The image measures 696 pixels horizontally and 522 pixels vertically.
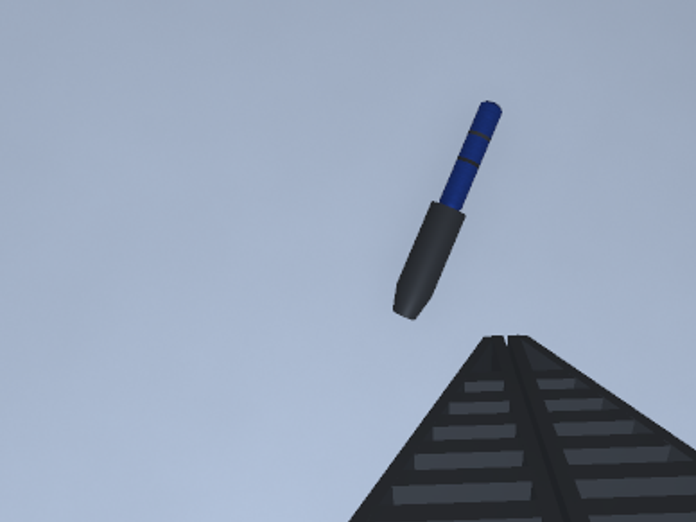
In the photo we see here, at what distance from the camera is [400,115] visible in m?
0.134

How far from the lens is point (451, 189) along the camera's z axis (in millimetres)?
127

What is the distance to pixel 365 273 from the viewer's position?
0.137m

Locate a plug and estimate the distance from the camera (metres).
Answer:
(443, 219), 0.125 metres

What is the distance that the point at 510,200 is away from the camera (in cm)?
13.3

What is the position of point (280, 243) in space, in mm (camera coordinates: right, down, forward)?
(-17, -5, 139)

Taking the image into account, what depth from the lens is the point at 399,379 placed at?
0.453 feet

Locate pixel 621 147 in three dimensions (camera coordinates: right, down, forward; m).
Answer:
(0.077, -0.032, 0.130)

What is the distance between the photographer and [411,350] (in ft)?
0.450

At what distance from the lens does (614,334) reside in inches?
5.21

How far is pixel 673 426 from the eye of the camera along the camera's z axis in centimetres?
13.2
